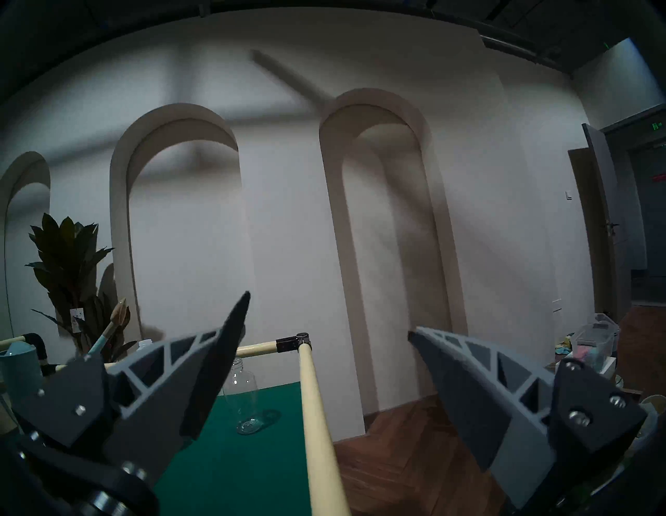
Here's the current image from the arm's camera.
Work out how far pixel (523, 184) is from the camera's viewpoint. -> 1.78 m
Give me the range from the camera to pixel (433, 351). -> 0.10 m
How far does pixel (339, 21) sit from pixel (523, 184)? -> 1.88 m
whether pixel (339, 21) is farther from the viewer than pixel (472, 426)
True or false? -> True
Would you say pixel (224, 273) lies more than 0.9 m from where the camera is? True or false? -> True
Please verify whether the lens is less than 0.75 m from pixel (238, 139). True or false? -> False
